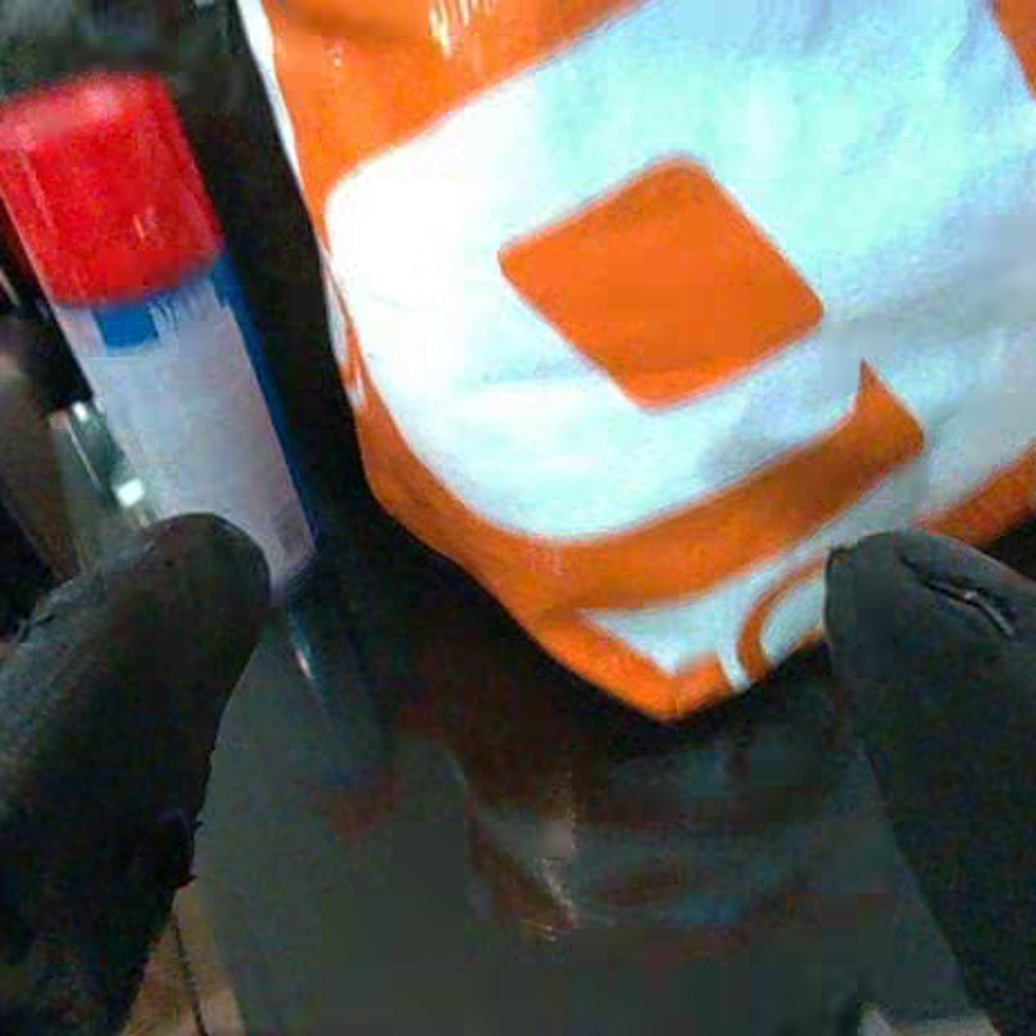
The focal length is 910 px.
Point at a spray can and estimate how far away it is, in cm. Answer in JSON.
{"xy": [90, 159], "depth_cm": 23.5}
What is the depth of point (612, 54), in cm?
16.7
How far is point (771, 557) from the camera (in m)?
0.25
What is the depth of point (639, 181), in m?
0.18
